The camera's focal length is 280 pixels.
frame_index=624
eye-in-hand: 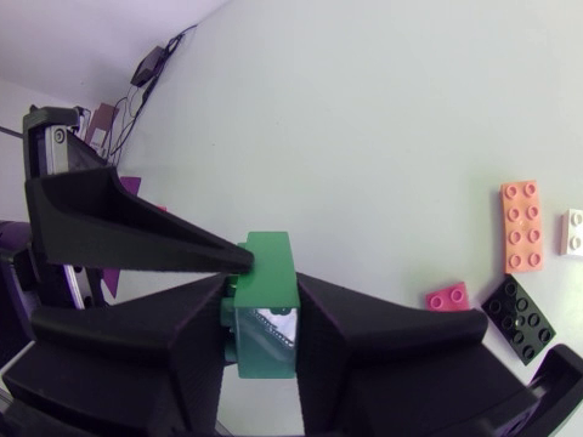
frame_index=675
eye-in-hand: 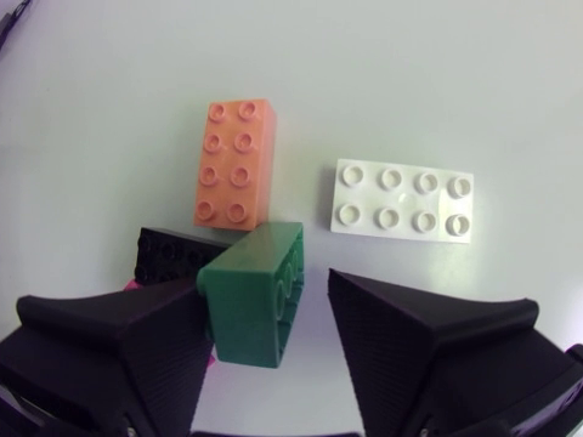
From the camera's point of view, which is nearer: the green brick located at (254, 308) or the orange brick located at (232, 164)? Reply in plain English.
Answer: That would be the green brick.
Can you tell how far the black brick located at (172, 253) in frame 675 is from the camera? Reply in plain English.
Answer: That's 125 mm.
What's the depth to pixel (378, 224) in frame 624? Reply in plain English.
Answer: Around 236 mm.
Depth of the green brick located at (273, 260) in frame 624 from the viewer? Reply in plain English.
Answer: Its depth is about 117 mm.
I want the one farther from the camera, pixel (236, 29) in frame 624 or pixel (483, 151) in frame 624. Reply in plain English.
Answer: Pixel (236, 29) in frame 624, it's more distant.
